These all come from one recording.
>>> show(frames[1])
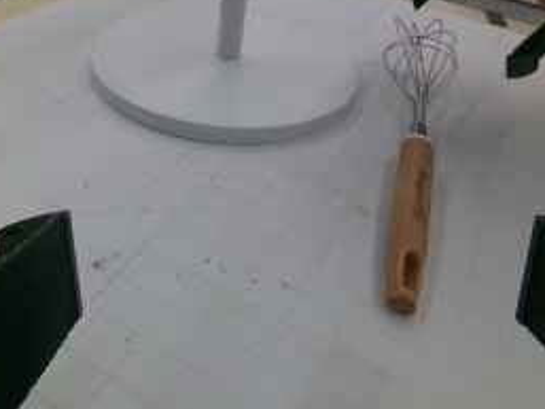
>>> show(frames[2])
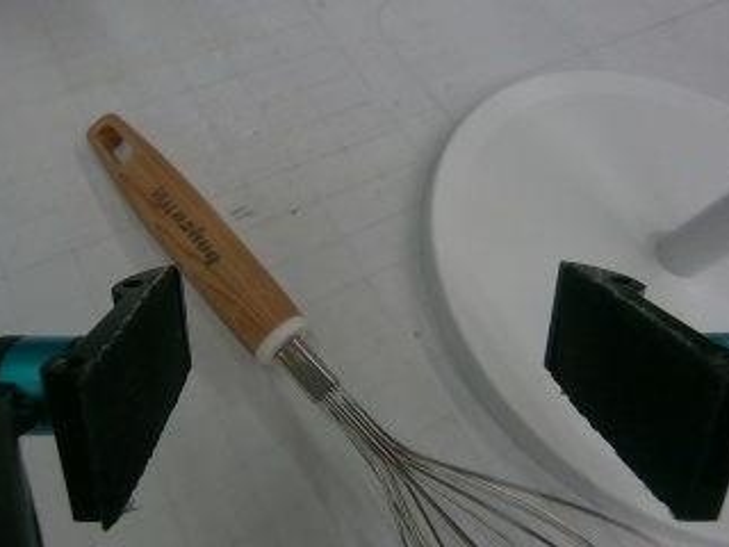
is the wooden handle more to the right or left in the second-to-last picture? Right.
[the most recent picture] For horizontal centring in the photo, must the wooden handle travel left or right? Right.
